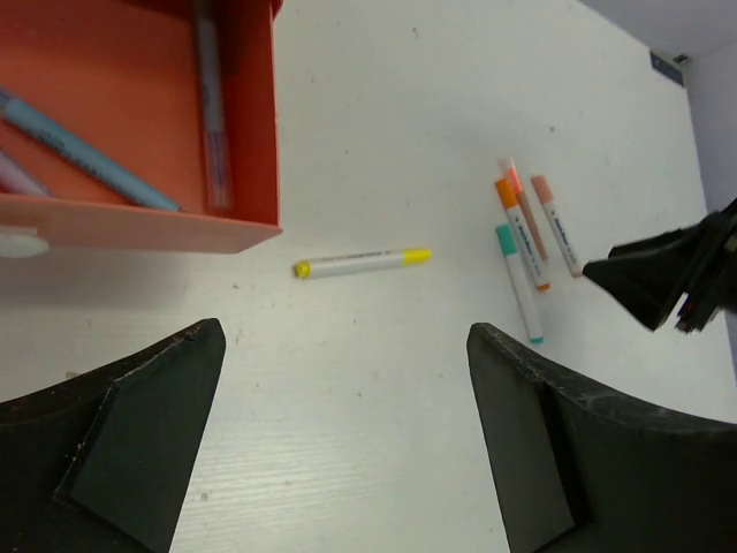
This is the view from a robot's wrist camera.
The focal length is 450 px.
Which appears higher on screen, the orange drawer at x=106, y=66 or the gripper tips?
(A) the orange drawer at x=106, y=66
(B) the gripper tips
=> (A) the orange drawer at x=106, y=66
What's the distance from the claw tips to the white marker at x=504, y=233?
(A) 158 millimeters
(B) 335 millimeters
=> (B) 335 millimeters
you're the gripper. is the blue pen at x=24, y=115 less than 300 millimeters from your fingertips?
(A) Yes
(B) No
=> (A) Yes
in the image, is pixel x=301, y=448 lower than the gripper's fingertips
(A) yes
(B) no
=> (A) yes
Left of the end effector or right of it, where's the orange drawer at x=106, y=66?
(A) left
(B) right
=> (A) left
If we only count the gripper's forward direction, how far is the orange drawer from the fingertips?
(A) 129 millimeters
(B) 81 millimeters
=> (A) 129 millimeters
